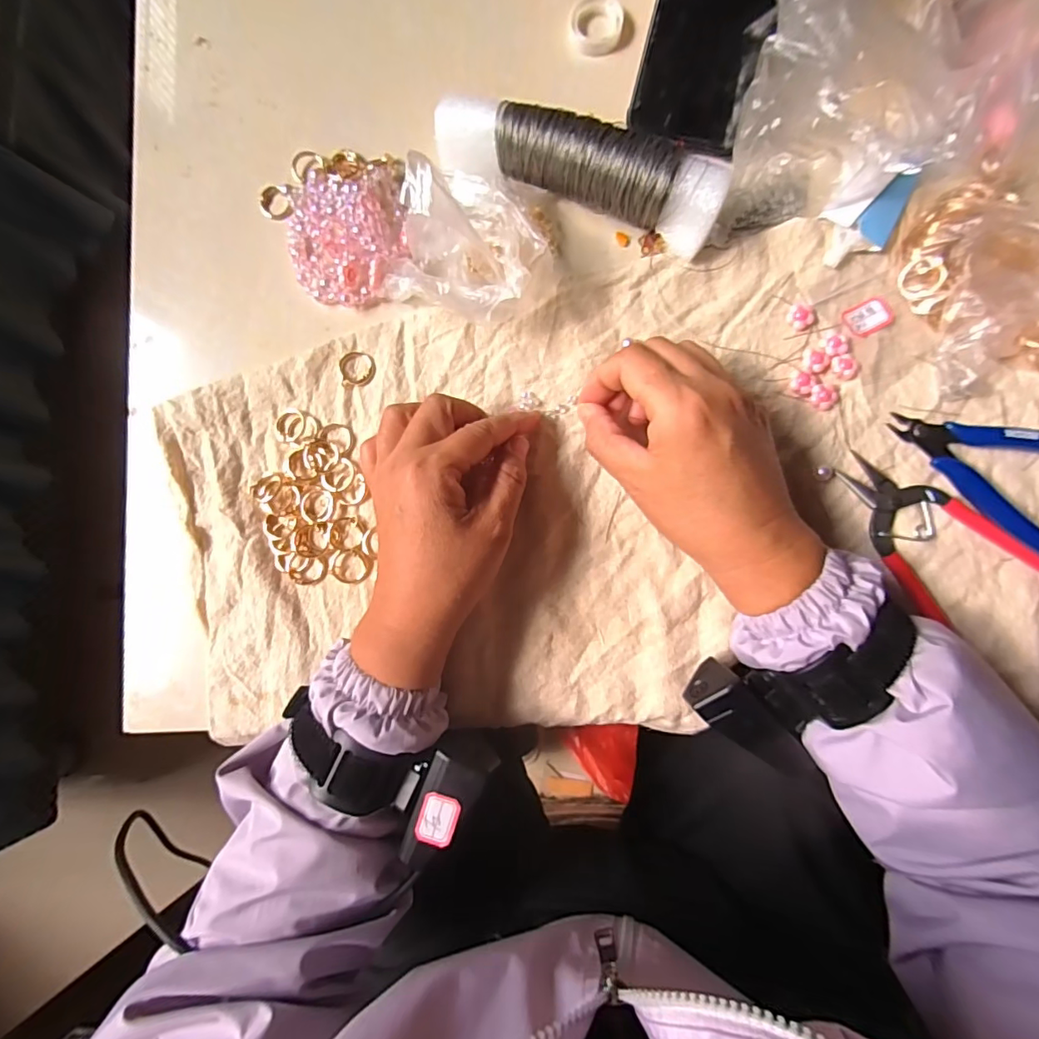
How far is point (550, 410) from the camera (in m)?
0.315
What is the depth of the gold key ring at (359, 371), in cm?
32.7
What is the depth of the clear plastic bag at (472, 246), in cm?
30.8
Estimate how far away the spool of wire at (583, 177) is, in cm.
30.7
